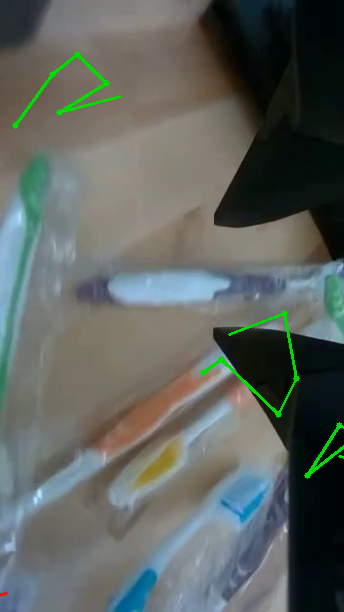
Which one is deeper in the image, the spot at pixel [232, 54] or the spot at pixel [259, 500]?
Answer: spot at pixel [232, 54]
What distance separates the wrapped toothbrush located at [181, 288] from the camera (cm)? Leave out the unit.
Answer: 14.1
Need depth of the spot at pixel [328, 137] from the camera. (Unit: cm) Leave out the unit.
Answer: 5.8
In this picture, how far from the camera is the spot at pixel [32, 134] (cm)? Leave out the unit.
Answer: 11.3
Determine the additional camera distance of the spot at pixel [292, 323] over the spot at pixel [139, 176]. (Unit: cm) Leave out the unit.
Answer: 4.3
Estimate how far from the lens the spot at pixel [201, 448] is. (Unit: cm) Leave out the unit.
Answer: 13.6
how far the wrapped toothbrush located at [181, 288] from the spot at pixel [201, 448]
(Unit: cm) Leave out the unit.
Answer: 7.1
